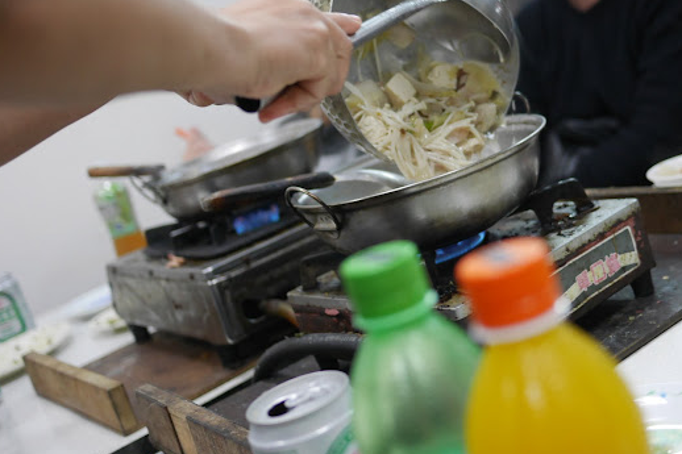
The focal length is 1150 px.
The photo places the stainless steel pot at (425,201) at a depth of 1.19 m.
